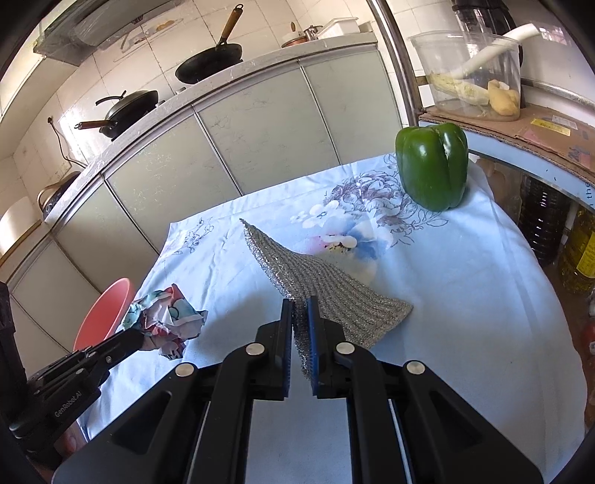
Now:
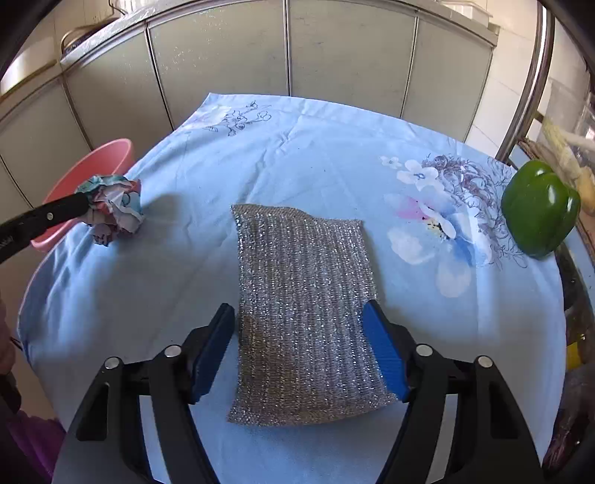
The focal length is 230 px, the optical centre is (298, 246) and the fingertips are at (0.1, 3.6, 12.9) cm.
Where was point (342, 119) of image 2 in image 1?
[260, 203]
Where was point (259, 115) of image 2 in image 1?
[206, 229]
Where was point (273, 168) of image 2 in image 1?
[220, 265]
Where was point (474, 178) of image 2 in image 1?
[370, 185]
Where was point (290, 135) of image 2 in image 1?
[228, 235]
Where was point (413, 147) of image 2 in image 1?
[313, 194]
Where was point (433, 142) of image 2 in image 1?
[331, 179]
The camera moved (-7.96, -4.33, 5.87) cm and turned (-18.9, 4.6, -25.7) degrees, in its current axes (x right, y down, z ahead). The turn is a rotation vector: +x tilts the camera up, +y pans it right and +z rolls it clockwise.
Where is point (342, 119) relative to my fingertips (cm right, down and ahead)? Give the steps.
Match in image 1: (260, 203)
Lens distortion: too large to triangulate
Estimated depth ~ 24.7 cm
Right of the camera ~ 5.4 cm
Down from the camera ~ -15.5 cm
From the fingertips = (right, down, depth) - fingertips = (5.4, -15.5, 24.7) - (0.1, 3.6, 12.9) = (5.3, -19.1, 11.8) cm
If I closed now, would that point be between the fingertips? no
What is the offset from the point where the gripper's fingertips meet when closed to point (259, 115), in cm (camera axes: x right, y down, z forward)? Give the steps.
Match in image 1: (206, 229)
Lens distortion: large, but it has little effect on this depth
Without the rotation = (206, 229) rotated by (18.9, -4.6, 25.7) degrees = (210, 97)
Parallax in x = 210 - 259 = -49 px
Pixels from centre = 210 - 298 = -88 px
Depth = (focal length * move right - pixels from centre * move ahead) / parallax = (230 * (-7.96) - (-88) * 5.87) / (-49) = (-1830.8 - (-516.56)) / (-49) = -1314.24 / (-49) = 26.8 cm
Right of the camera ~ -5.1 cm
Down from the camera ~ -17.4 cm
From the fingertips = (right, down, depth) - fingertips = (-5.1, -17.4, 26.8) - (0.1, 3.6, 12.9) = (-5.2, -21.0, 13.9) cm
If I closed now, would that point be between the fingertips? no
